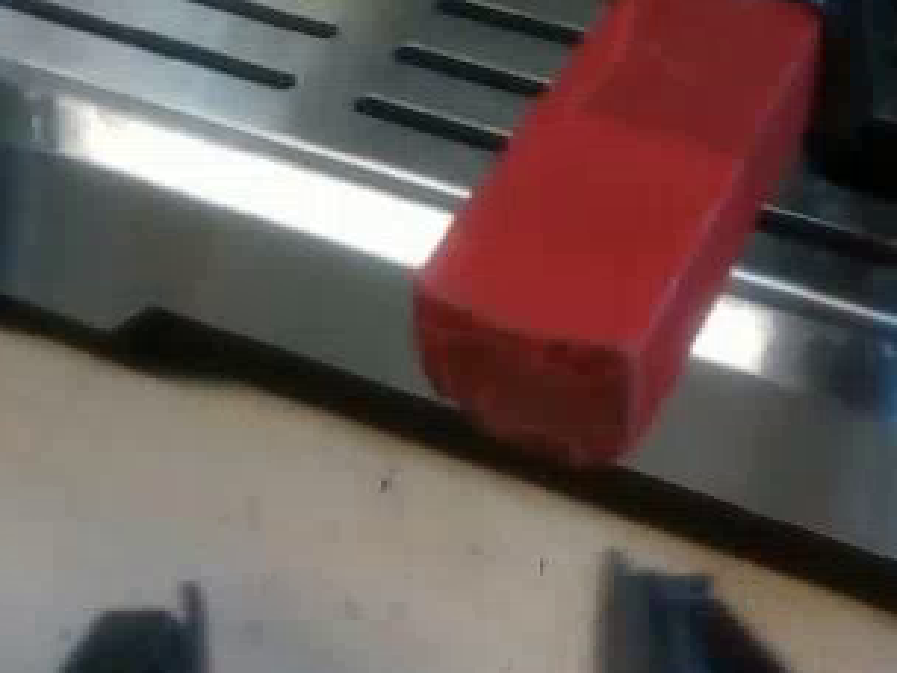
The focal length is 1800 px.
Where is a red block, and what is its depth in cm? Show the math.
Position in the image: (573, 284)
Endpoints: (511, 145), (730, 262)
Size in the image = √((730 - 511)² + (262 - 145)²) = 248 px
Real size ≈ 2.4 cm
Depth = focal length × real size / size in the image = 1800 × 2.4 / 248 = 17.4 cm
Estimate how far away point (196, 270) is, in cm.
32.8
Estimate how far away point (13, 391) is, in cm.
35.9
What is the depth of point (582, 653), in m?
0.307
